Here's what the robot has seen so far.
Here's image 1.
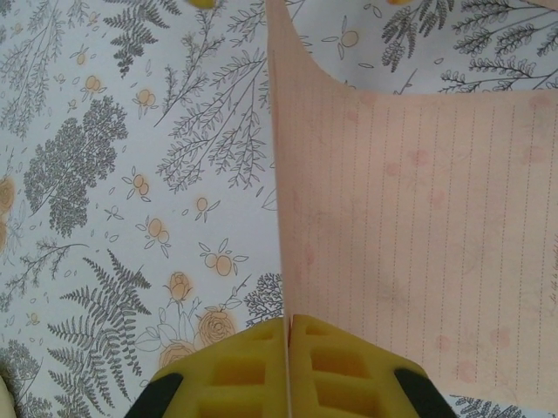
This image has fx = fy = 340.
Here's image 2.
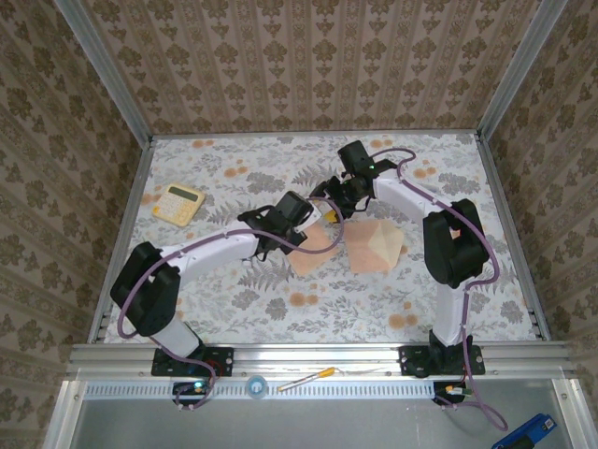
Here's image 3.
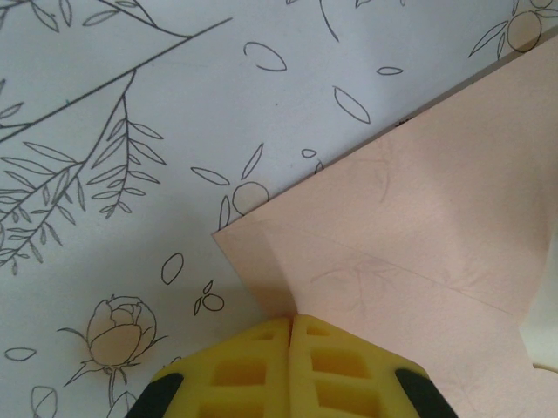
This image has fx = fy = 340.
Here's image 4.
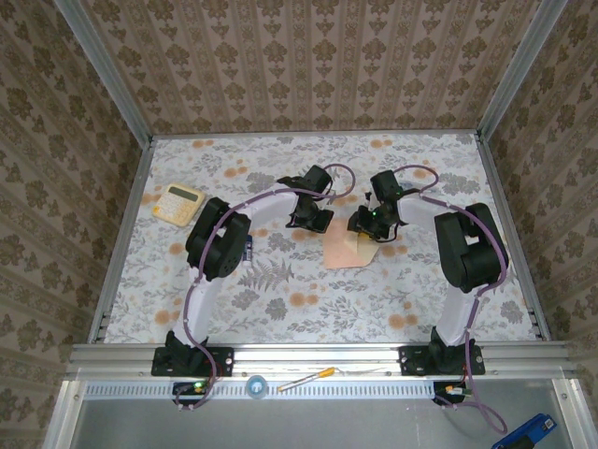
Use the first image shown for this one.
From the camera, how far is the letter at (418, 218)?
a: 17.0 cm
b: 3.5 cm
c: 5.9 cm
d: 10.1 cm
a: 17.0 cm
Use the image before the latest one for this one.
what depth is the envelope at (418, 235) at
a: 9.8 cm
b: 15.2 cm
a: 9.8 cm
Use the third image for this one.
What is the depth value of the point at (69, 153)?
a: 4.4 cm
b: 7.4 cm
b: 7.4 cm
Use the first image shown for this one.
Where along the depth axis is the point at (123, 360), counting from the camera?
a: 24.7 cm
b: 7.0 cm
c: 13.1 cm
a: 24.7 cm
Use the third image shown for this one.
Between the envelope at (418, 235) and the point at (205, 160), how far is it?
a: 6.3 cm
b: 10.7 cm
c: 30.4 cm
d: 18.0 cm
a: 6.3 cm
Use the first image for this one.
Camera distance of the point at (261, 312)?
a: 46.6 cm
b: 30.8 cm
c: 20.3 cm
c: 20.3 cm
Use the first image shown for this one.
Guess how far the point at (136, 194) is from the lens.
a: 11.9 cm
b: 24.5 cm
b: 24.5 cm
